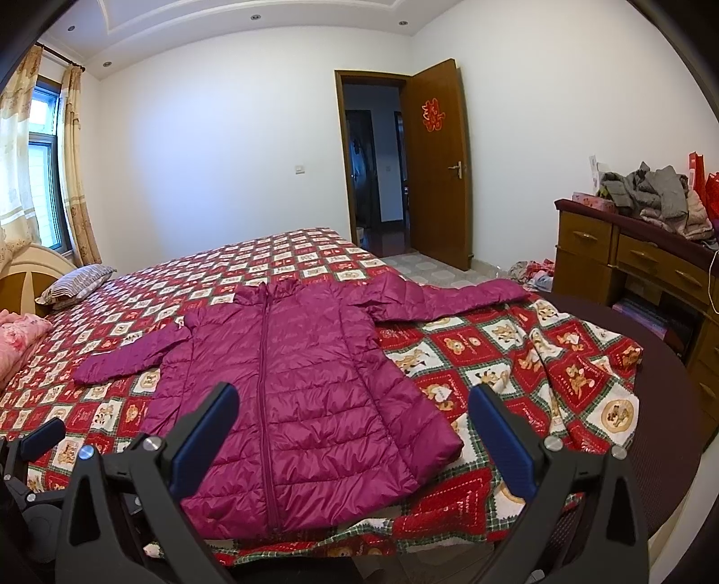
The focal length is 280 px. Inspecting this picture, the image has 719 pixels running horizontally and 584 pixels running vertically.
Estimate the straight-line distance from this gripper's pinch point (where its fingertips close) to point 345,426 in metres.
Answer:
0.233

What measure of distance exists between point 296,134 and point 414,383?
99.67 inches

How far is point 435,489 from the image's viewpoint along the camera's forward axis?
0.225 m

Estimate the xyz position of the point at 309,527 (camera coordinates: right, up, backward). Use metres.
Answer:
(-0.045, -0.229, -0.216)

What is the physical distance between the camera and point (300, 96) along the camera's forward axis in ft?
6.569

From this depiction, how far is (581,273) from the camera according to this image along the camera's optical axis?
85.6 cm

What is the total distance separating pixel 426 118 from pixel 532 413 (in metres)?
2.765

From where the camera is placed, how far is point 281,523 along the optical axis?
0.218 meters

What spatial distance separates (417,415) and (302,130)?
260.5cm

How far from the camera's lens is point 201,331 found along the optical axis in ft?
1.795

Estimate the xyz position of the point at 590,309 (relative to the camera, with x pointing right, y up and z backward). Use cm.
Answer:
(51.9, -0.7, -43.9)

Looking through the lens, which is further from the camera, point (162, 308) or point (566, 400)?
point (162, 308)

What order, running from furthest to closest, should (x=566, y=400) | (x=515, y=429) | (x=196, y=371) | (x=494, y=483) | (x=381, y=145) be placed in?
(x=381, y=145), (x=196, y=371), (x=566, y=400), (x=494, y=483), (x=515, y=429)

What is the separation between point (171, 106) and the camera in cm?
160.1

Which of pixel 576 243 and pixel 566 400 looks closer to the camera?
pixel 566 400

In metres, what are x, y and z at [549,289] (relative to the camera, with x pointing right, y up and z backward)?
(1.089, 0.093, -1.247)

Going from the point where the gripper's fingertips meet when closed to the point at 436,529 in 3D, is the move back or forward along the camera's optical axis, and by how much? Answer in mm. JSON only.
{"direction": "forward", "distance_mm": 48}

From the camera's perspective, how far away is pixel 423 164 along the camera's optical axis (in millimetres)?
2467

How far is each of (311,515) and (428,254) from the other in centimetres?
289.5

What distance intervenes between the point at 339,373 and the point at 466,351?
0.206 m

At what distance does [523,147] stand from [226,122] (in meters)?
2.422

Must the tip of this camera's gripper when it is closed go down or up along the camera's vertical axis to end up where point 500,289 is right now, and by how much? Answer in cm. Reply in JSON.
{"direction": "up", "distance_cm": 7.4}

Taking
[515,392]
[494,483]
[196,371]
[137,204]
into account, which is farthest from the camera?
[137,204]

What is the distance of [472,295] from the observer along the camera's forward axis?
0.554 meters

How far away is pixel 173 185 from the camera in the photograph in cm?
190.9

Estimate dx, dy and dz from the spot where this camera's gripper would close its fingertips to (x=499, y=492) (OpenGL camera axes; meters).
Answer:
(0.130, -0.130, -0.050)

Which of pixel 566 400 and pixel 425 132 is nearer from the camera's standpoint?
pixel 566 400
